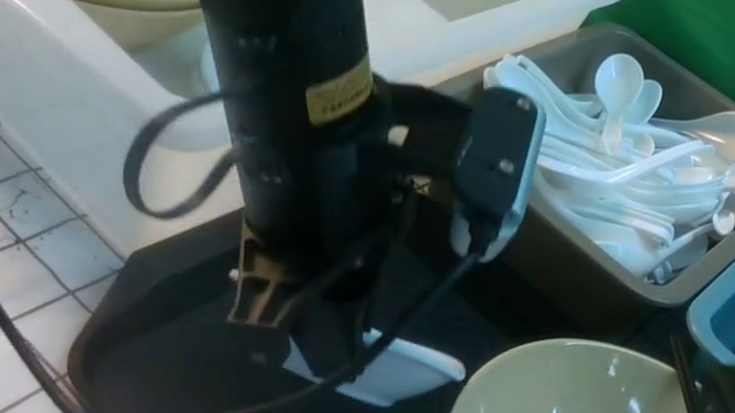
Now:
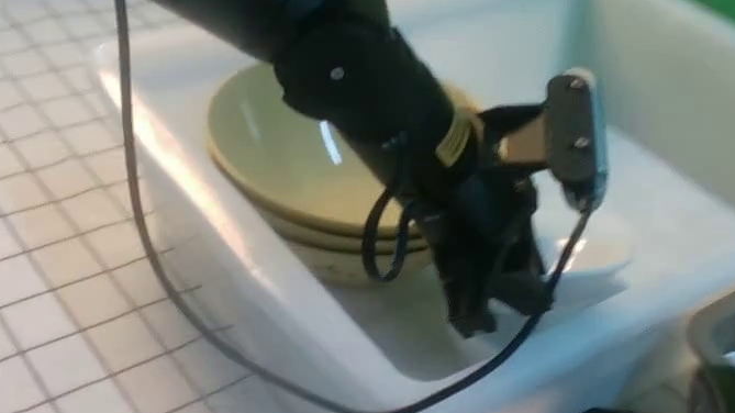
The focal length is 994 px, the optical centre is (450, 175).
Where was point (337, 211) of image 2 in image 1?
out of view
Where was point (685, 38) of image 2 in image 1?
out of view
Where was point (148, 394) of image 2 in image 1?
out of view
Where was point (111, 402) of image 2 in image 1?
out of view
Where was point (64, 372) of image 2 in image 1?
out of view
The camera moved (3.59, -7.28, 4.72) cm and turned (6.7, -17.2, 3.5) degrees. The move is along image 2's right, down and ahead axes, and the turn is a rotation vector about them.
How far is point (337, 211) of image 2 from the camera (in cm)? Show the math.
Same point in image 1: out of view, so can't triangulate
Estimated depth ≈ 66.5 cm
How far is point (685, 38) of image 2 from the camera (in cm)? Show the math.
Same point in image 1: out of view, so can't triangulate
Estimated depth ≈ 86.6 cm
